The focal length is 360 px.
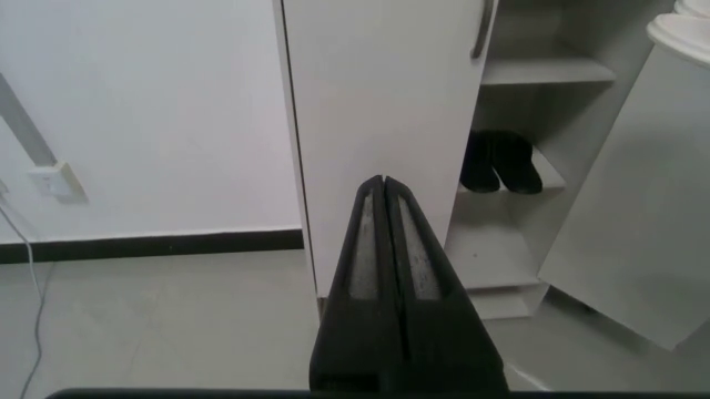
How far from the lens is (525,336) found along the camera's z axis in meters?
0.851

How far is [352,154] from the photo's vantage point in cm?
52.9

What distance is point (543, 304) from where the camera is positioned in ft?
3.004

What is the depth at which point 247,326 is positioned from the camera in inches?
33.91

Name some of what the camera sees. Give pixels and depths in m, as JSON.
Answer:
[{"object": "black slippers", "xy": [500, 164], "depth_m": 0.726}]

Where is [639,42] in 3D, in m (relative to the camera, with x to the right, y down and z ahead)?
(0.403, -0.227, 0.513)

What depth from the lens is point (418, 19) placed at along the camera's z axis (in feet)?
1.383

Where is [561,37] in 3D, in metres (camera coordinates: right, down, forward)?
(0.396, -0.317, 0.692)

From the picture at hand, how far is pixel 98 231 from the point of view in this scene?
0.947m

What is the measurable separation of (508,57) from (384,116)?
0.288 metres

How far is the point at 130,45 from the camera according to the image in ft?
2.213

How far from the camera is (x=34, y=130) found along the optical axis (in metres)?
0.760

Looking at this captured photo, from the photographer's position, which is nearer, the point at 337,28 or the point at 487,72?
the point at 337,28

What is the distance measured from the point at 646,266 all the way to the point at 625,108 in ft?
0.920

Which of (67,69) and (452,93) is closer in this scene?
(452,93)

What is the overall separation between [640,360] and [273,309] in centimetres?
85.1

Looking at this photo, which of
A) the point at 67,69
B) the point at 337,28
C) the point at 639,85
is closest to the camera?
the point at 337,28

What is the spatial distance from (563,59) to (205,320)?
0.920m
